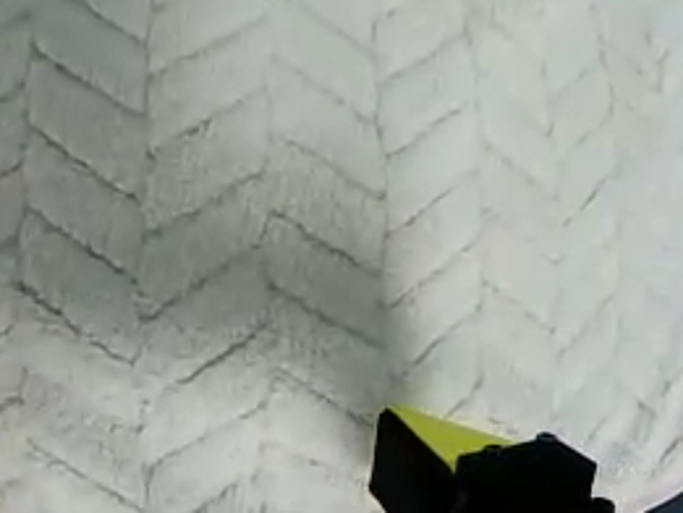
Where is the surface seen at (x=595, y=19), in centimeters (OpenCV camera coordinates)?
(7.9, -6.5, 14.0)

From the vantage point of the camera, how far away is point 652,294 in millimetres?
143

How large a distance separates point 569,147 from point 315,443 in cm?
9.5

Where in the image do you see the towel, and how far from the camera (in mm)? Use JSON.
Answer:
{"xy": [174, 79], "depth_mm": 105}

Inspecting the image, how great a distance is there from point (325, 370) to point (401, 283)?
0.079 feet

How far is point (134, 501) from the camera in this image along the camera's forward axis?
0.332 ft

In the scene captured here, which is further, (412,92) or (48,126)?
(412,92)

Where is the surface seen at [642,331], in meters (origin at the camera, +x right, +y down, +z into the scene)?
(0.088, 0.021, 0.141)

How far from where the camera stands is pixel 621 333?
13.8 centimetres

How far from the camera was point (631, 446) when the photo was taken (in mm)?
141

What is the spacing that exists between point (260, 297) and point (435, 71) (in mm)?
65

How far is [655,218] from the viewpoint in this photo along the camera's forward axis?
144 mm

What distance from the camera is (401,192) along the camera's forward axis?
11.9cm

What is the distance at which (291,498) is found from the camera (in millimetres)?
111

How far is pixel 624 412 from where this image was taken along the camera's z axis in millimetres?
139

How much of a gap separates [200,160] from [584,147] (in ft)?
0.325
